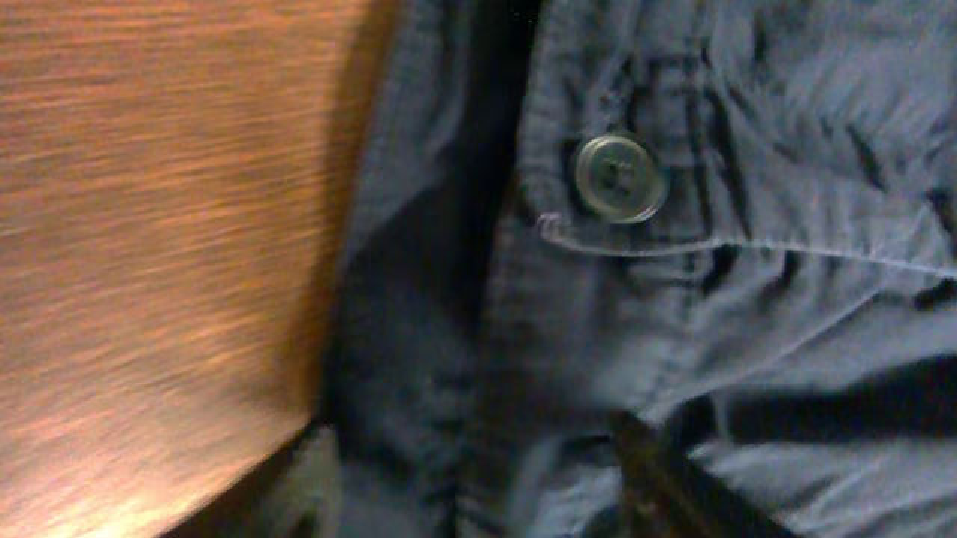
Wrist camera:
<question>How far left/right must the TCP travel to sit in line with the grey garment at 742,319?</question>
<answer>75 millimeters to the right.</answer>
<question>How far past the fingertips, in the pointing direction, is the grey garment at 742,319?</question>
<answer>46 millimeters.</answer>
